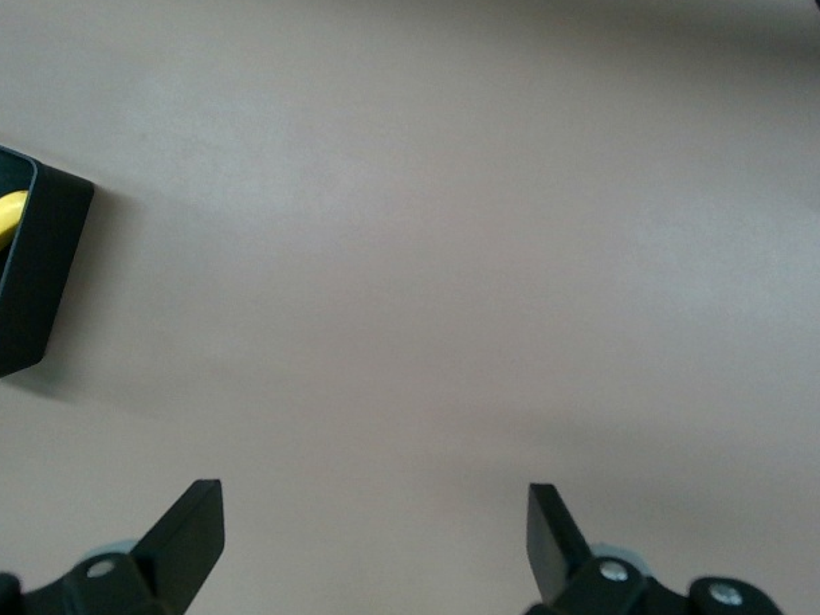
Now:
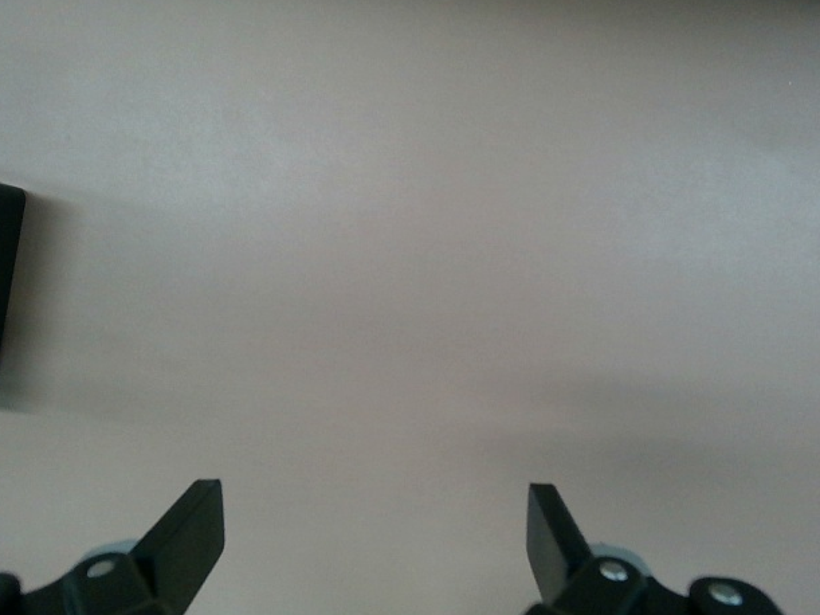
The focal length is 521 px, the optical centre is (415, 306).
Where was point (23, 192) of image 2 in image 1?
[92, 185]
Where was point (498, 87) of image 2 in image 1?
[564, 128]
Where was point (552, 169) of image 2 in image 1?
[609, 211]
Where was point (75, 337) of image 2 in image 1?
[124, 331]
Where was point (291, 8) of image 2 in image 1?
[373, 35]
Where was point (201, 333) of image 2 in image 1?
[250, 339]
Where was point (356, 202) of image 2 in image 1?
[416, 224]
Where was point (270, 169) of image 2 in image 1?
[335, 185]
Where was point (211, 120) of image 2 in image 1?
[283, 132]
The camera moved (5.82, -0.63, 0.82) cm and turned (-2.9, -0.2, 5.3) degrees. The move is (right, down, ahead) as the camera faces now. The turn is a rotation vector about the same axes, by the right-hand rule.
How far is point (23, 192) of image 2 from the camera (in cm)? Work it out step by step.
Match in image 1: (92, 185)
Lens distortion: small
With the camera's turn undone = (92, 185) rotated by (2.9, 0.2, -5.3) degrees = (80, 188)
Disparity in x = 80 - 23 = 57 px
Pixels from centre = 80 - 415 = -335 px
Depth = (focal length · move right - pixels from centre · move ahead) / disparity = (521 · 5.82 - (-335) · 0.82) / 57 = (3032.22 - (-274.7)) / 57 = 3306.92 / 57 = 58.0 cm
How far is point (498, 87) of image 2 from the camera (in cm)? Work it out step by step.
Match in image 1: (564, 128)
Lens distortion: small
With the camera's turn undone = (564, 128) rotated by (2.9, 0.2, -5.3) degrees = (550, 84)
Disparity in x = 550 - 498 = 52 px
Pixels from centre = 550 - 415 = 135 px
Depth = (focal length · move right - pixels from centre · move ahead) / disparity = (521 · 5.82 - 135 · 0.82) / 52 = (3032.22 - 110.7) / 52 = 2921.52 / 52 = 56.2 cm
